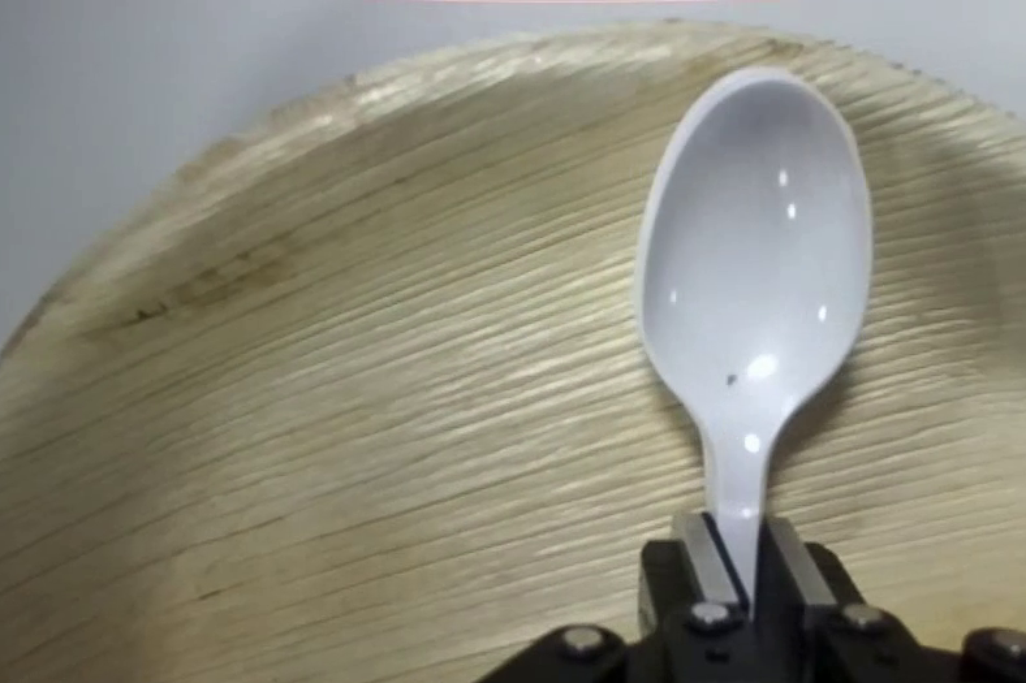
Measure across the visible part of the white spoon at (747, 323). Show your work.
Actual size ≈ 3.8 cm
Edges: (635, 288), (847, 355)
Apparent size = sqrt((847 - 635)^2 + (355 - 288)^2) = 222 px
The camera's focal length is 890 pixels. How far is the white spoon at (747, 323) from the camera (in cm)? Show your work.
Depth = focal length * actual size / apparent size = 890 * 3.8 / 222 = 15.2 cm
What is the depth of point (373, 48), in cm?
17.8
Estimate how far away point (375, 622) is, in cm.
16.9
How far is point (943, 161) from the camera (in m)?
0.136
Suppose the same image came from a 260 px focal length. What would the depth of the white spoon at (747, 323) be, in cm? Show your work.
Depth = focal length * actual size / apparent size = 260 * 3.8 / 222 = 4.5 cm
